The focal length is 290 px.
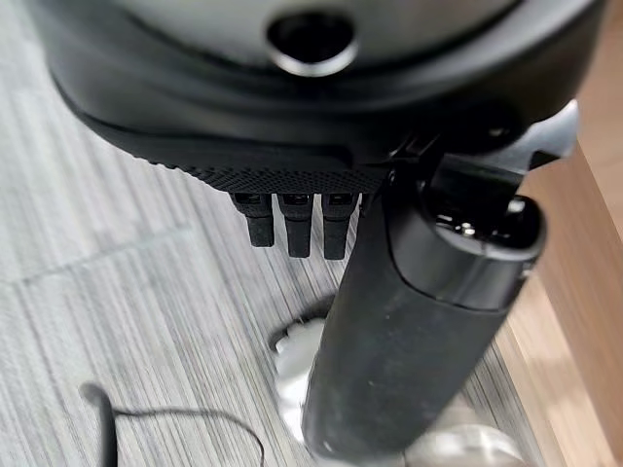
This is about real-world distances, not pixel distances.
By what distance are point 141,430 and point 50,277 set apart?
0.320m

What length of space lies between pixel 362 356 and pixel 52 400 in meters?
0.706

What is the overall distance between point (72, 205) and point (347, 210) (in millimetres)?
643

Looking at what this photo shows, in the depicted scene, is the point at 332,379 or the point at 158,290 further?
the point at 158,290

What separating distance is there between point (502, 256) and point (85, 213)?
697 millimetres

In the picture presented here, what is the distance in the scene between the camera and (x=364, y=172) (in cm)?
6.7

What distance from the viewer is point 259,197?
133 mm

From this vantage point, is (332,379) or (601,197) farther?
(601,197)

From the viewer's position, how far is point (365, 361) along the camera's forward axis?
6.5 centimetres

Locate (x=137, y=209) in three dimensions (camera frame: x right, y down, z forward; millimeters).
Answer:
(-357, -67, 562)

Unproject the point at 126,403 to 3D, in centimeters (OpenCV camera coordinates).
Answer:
(-35.4, 28.1, 52.4)

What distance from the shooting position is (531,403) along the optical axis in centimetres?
59.4

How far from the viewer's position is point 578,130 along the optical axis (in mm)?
592

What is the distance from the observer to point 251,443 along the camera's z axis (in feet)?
1.769

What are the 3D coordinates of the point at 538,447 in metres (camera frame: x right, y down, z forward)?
(0.424, 0.402, 0.585)

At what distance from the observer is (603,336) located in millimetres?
556

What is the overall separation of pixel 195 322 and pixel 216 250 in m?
0.139

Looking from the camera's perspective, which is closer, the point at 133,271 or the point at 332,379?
the point at 332,379

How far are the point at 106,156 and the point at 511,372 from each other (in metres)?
0.902

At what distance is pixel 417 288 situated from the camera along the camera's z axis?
51 millimetres

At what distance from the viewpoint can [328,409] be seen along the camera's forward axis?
3.08 inches
